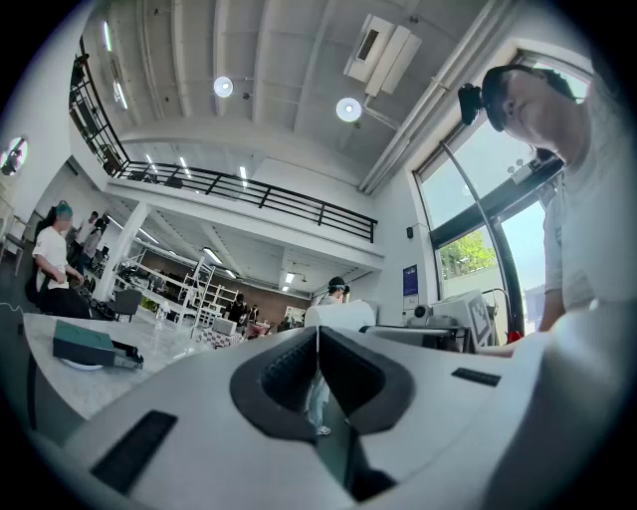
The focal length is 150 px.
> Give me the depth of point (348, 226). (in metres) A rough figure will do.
3.58 metres
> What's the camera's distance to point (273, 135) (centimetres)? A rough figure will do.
389 centimetres
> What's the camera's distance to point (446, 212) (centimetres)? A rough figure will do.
214 centimetres
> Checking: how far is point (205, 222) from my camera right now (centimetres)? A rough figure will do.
253 centimetres
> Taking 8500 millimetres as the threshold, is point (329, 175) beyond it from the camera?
No
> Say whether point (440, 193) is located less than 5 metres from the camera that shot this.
Yes
